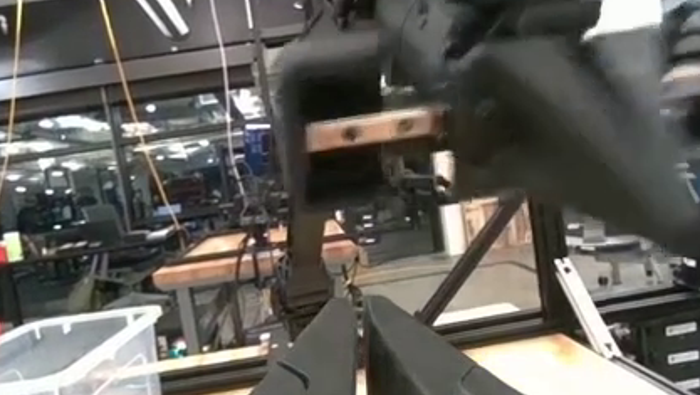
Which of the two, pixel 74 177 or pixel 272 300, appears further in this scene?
pixel 74 177

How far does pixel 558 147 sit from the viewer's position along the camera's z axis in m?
0.178

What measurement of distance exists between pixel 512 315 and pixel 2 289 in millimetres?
4841

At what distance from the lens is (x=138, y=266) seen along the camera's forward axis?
4.668m

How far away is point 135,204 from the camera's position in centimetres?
483.1

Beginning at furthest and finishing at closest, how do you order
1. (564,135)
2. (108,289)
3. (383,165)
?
(108,289)
(383,165)
(564,135)

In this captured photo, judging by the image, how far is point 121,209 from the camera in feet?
15.785

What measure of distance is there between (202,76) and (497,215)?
4581mm

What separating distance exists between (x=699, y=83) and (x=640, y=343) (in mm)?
733

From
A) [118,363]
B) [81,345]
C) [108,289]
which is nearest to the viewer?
[118,363]

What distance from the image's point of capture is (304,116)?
0.186 metres

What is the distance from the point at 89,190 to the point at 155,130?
80.5cm

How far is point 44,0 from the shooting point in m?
4.807

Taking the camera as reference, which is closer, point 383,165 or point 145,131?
point 383,165

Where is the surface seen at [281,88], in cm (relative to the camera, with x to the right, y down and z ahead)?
(-2.3, -3.6, 18.3)

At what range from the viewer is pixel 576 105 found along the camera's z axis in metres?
0.174

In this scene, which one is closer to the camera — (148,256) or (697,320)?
(697,320)

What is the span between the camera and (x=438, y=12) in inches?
8.77

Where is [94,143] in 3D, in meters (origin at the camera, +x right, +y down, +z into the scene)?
(-2.312, -0.487, 4.798)

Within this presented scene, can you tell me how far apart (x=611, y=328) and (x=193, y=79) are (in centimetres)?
468.9

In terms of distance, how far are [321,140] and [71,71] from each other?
5364 millimetres

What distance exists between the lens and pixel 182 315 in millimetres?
2342

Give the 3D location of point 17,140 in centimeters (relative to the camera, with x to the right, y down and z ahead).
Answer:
(-297.7, -51.4, 468.7)
